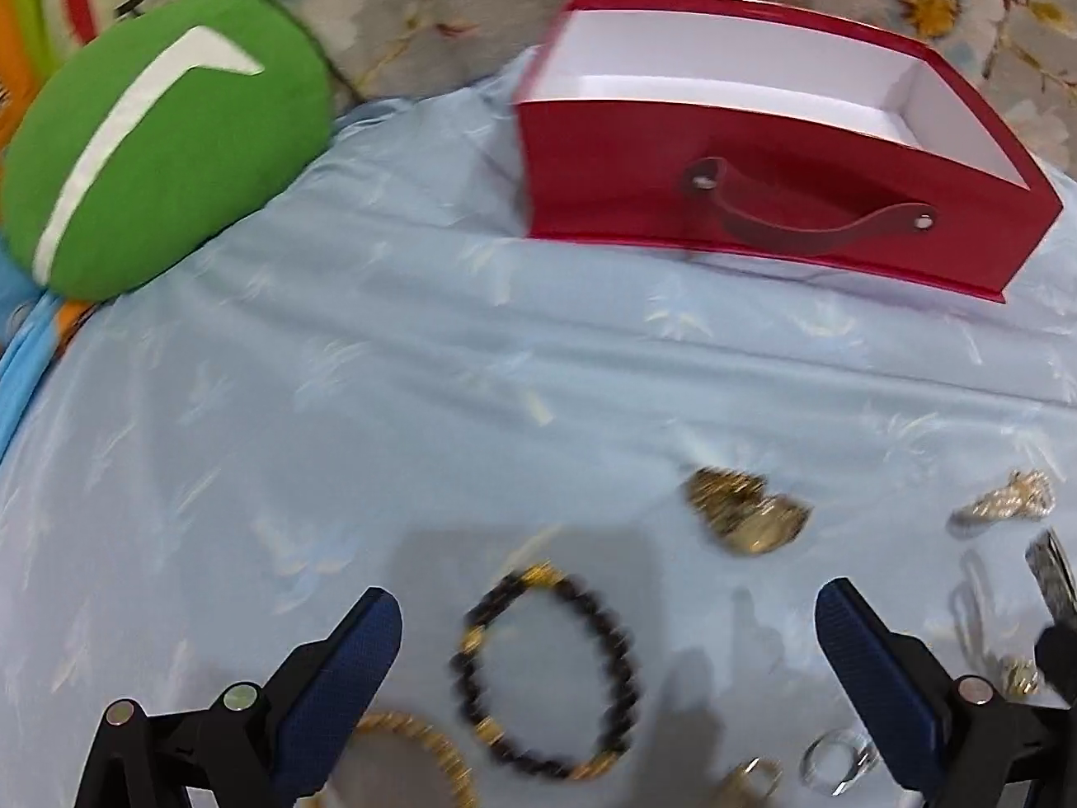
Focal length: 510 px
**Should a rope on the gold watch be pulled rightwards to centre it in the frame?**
no

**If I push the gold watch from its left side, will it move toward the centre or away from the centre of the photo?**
away from the centre

